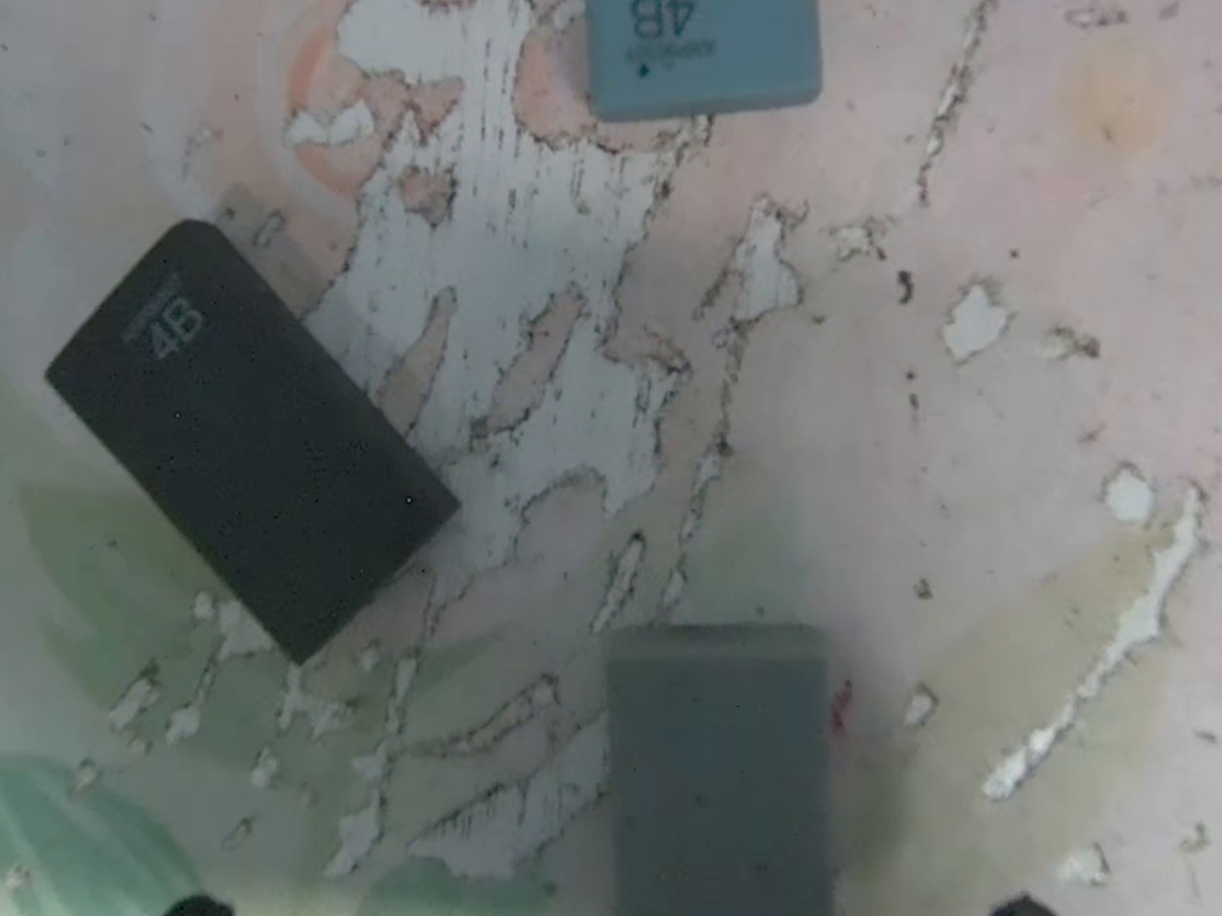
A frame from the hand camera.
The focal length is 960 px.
**Which way should a wrist camera swing, right or left, to re-center its view from the black eraser seen at (204,384) to the grey eraser seen at (714,864)?**
right

**Put a dot at the midpoint of the black eraser seen at (204,384) and the grey eraser seen at (714,864): is the black eraser seen at (204,384) to the dot's right or left?**
left

